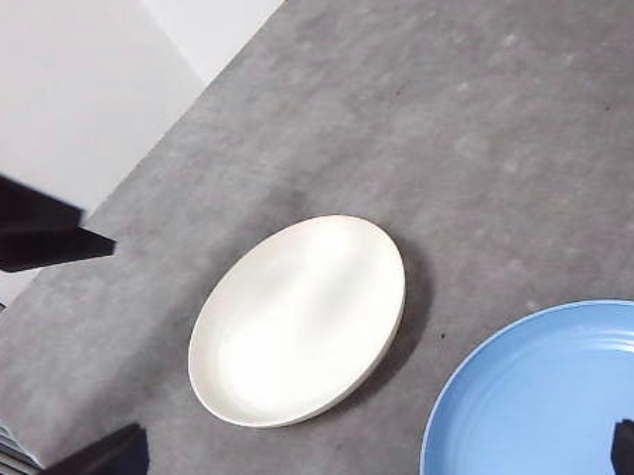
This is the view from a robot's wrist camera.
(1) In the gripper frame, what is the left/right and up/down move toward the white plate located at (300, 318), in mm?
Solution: Left: 66 millimeters, down: 141 millimeters
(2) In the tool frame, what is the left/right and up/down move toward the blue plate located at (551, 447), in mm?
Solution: Right: 101 millimeters, down: 151 millimeters
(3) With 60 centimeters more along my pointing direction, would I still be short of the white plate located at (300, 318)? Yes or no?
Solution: No
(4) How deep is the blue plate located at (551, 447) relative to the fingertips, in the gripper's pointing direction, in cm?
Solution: Around 21.2 centimeters
